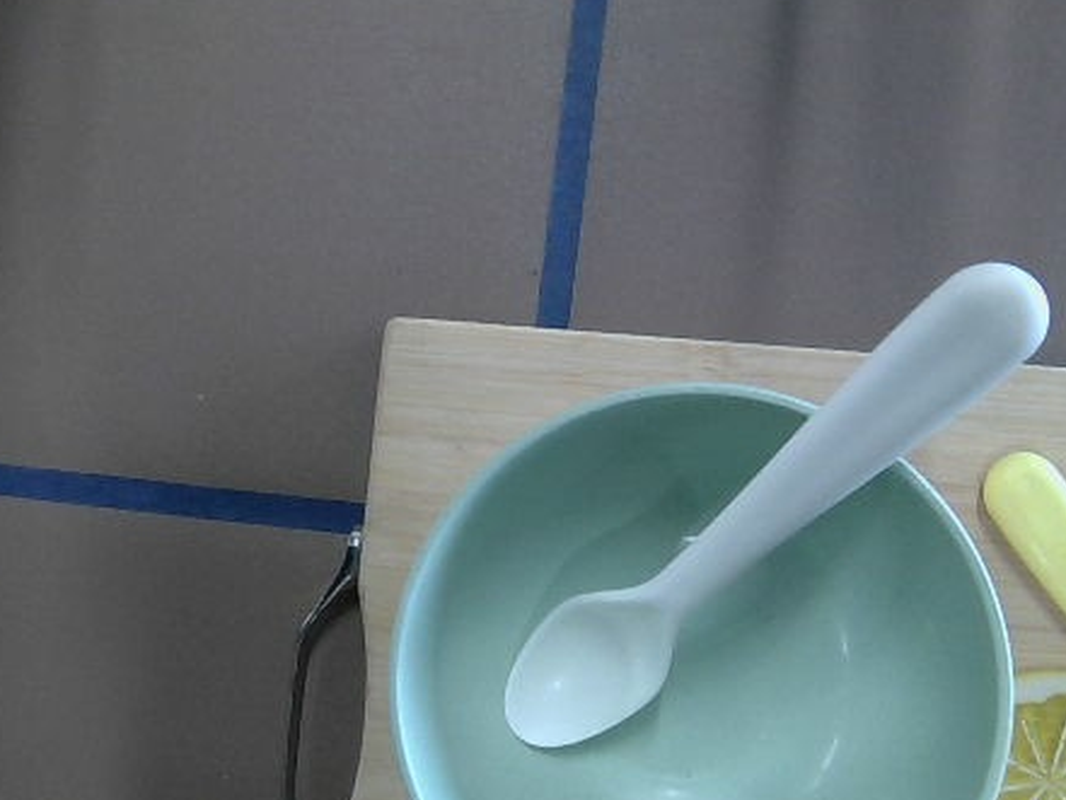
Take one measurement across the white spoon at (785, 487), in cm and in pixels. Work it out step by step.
Actual span ≈ 15.8 cm
Edge pixels: (518, 730), (1023, 273)
Span in the image = √((1023 − 518)² + (730 − 273)²) = 681 px
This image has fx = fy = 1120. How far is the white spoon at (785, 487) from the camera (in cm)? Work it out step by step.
Distance from the camera = focal length × actual span ÷ span in the image = 1120 × 15.8 ÷ 681 = 26.0 cm
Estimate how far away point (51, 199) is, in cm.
34.8
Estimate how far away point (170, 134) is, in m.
0.35
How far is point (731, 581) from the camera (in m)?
0.26
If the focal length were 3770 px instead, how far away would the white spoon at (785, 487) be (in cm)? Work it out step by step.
Distance from the camera = focal length × actual span ÷ span in the image = 3770 × 15.8 ÷ 681 = 87.5 cm
